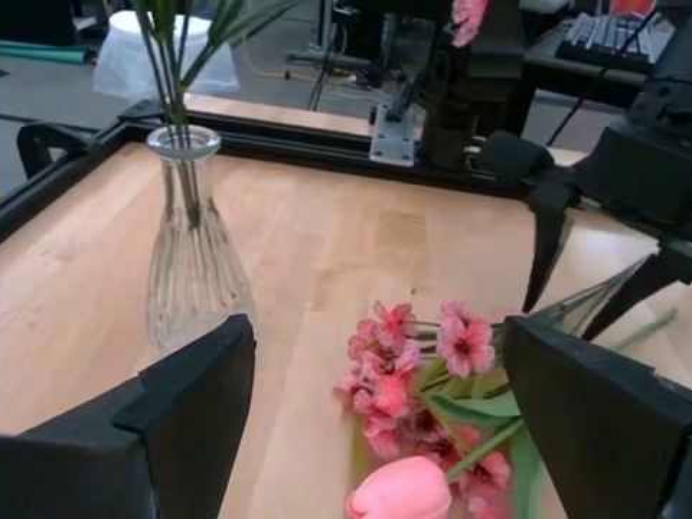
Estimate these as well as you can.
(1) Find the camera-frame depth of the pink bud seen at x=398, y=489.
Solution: 8.3 inches.
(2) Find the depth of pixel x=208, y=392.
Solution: 3.0 inches.
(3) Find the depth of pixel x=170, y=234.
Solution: 9.7 inches.
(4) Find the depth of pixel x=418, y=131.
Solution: 23.1 inches.
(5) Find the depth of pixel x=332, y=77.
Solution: 139.4 inches.
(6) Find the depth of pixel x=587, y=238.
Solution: 18.8 inches.
